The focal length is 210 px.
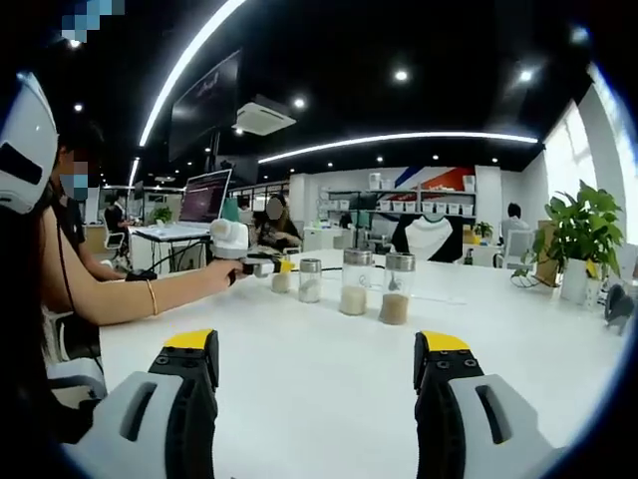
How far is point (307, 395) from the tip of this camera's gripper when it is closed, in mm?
114

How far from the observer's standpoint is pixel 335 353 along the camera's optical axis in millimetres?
252

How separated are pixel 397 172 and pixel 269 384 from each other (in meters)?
5.63

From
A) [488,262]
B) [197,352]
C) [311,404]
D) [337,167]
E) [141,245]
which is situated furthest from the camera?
[337,167]

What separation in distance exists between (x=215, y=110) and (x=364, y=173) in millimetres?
5223

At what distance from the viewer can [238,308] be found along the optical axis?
37.3 cm

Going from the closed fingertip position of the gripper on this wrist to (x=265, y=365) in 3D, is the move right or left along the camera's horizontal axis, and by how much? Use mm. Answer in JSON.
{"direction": "left", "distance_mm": 72}

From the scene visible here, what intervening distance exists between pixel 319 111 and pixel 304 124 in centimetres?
57.9

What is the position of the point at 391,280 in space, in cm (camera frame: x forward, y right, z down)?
(33.7, 12.7, 7.0)

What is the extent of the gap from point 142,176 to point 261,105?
14.070 feet

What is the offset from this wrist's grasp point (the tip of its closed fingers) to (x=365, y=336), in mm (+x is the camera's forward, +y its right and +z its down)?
(170, 65, 96)

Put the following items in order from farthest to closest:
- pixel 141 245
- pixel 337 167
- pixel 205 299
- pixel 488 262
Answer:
pixel 337 167 → pixel 488 262 → pixel 141 245 → pixel 205 299

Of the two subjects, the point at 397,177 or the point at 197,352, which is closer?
the point at 197,352

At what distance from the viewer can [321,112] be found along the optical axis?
10.637 ft

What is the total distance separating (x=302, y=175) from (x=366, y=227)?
2.60m

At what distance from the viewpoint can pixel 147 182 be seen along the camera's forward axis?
4264 mm

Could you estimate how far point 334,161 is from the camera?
5514 mm

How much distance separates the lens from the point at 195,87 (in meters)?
0.68

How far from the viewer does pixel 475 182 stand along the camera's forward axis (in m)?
3.68

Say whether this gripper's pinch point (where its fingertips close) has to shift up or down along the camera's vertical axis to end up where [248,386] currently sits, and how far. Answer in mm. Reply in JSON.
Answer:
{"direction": "down", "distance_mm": 100}

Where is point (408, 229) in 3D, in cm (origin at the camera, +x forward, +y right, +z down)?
(121.8, 56.9, -6.4)

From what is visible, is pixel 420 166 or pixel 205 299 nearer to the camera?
pixel 205 299

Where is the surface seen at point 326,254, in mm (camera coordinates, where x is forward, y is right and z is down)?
(1062, 52, 78)

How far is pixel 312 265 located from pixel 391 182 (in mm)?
5207

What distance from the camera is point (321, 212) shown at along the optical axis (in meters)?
5.87

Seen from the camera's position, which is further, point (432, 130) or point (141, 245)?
point (432, 130)

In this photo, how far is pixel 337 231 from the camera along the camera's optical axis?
405.3 cm
